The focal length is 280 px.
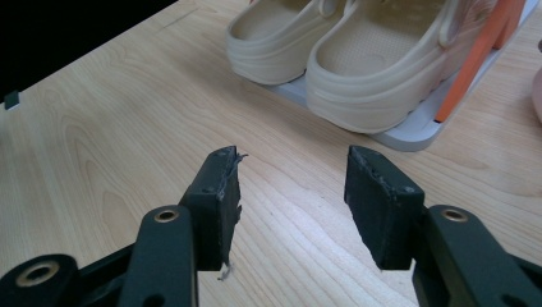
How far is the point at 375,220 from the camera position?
0.266 ft

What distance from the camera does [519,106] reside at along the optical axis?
22.2 cm

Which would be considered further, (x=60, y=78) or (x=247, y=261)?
(x=60, y=78)

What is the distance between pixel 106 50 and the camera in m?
0.462

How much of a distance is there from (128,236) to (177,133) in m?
0.112

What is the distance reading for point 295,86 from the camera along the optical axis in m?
0.282

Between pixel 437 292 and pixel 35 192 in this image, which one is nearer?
pixel 437 292

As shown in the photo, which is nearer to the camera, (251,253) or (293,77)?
(251,253)

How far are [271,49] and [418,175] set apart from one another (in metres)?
0.164

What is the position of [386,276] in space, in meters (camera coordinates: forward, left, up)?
(0.170, -0.071, -0.076)

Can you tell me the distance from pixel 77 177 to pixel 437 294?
1.080 feet

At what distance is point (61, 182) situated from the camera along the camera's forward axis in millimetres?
289

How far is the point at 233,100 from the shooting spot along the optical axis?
30.7 cm

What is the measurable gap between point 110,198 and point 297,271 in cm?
18.7

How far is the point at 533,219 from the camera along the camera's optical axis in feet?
0.561

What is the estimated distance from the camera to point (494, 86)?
240 millimetres

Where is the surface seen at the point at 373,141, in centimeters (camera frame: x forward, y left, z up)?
(23.4, -8.7, 1.0)
